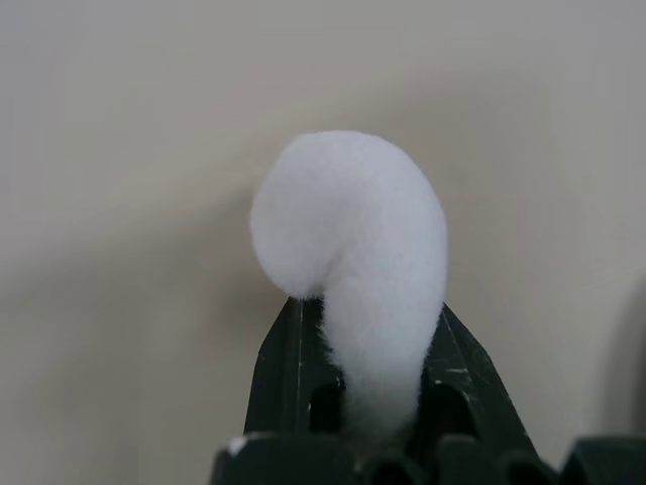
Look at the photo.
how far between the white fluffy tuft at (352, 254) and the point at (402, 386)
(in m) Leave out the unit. 0.022
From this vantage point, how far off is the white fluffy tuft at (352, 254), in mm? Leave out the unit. 65
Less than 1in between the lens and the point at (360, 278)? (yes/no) no
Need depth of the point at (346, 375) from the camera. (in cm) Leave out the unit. 6.3
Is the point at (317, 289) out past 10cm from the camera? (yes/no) no
